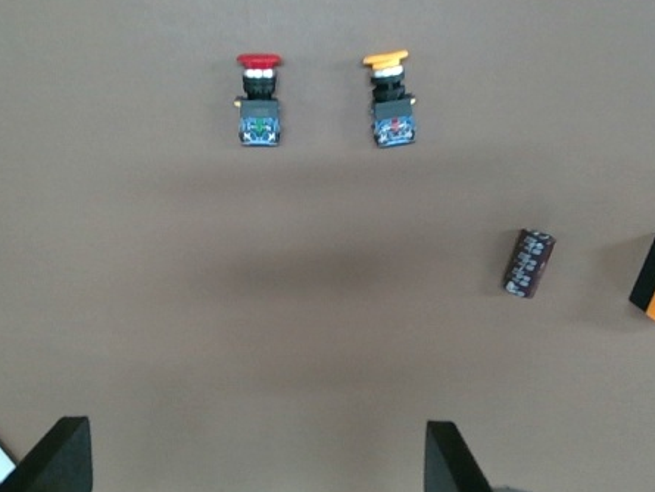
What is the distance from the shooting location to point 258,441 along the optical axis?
626 mm

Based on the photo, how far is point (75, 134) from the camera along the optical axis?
517mm

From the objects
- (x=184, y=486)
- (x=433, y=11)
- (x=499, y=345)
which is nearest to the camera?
(x=433, y=11)

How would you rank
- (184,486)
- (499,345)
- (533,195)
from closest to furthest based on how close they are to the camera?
(533,195) → (499,345) → (184,486)

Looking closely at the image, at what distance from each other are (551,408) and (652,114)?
316 millimetres

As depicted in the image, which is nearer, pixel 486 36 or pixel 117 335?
pixel 486 36

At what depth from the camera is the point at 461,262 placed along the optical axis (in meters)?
0.570

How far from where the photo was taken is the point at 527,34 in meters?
0.507

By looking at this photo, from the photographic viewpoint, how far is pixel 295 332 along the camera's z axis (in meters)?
0.587

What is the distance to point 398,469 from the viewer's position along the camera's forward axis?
64.2cm

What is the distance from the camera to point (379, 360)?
0.600 meters

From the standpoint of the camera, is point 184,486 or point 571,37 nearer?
point 571,37

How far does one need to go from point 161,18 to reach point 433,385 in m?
0.450

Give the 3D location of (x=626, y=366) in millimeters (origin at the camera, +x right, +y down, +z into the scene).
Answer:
(313, 126, 612)

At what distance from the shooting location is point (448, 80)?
1.693 ft

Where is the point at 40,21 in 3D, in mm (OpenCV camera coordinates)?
(-255, -200, 486)

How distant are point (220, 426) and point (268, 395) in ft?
0.216

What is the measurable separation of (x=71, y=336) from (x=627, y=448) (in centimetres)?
61.2

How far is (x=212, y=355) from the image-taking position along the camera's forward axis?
1.940 ft

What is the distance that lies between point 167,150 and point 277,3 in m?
0.167

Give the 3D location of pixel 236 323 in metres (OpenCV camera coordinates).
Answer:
(-0.094, 0.079, 0.581)

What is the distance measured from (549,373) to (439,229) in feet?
0.664
